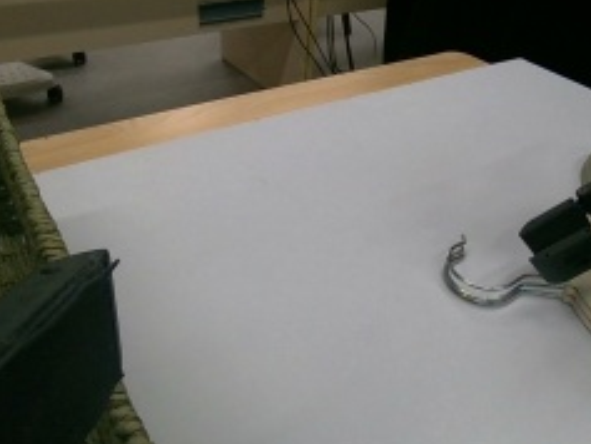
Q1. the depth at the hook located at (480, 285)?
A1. approx. 13.9 in

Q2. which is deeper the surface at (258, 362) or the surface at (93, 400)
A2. the surface at (258, 362)

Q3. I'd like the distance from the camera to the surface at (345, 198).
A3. approx. 16.8 in

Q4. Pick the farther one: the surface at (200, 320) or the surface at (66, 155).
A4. the surface at (66, 155)

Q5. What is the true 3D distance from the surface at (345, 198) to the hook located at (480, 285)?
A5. approx. 4.9 in

